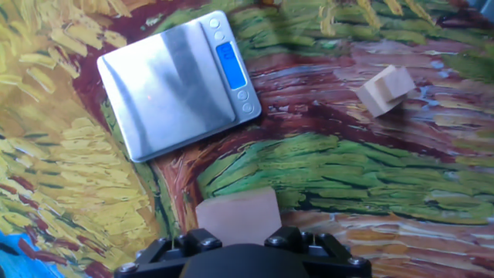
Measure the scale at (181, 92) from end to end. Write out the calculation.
Physical span ≈ 12.6 cm
Edges: (114, 112), (243, 61)
Span in pixels = √((243 − 114)² + (112 − 61)²) = 139 px
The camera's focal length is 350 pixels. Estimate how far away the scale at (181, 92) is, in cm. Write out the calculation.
Distance = focal length × physical span / span in pixels = 350 × 12.6 / 139 = 31.7 cm
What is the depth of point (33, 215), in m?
0.32
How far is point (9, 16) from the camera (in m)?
0.34
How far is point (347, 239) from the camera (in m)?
0.30
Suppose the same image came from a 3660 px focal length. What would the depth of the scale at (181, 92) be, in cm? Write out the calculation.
Distance = focal length × physical span / span in pixels = 3660 × 12.6 / 139 = 331.8 cm
